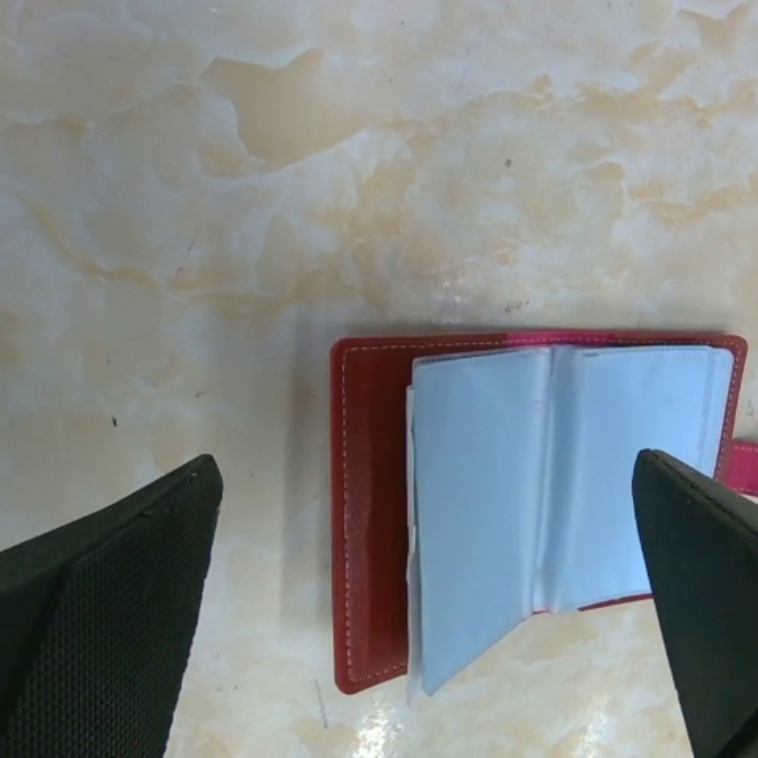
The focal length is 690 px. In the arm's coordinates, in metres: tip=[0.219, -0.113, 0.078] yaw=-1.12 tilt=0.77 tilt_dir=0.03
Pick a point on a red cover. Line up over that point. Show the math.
Red cover: at (371, 359)
Spot straight below the gripper: (357, 410)
Gap right in the picture ~ 0.004 m
Gap up in the picture ~ 0.015 m
Picture right, in the arm's axes = (cos(yaw), sin(yaw)) = (cos(-1.12), sin(-1.12)) = (0.436, -0.900)
Picture up, in the arm's axes = (-sin(yaw), cos(yaw)) = (0.900, 0.436)
Move = gap right * picture right + gap up * picture up = 0.004 * (0.436, -0.900) + 0.015 * (0.900, 0.436) = (0.015, 0.003) m
Goal = tip + move = (0.219, -0.113) + (0.015, 0.003) = (0.234, -0.110) m
Distance to move = sqrt(0.015**2 + 0.003**2) = 0.015 m
Lined up already (within 0.02 m)? 0.015 < 0.02, so yes
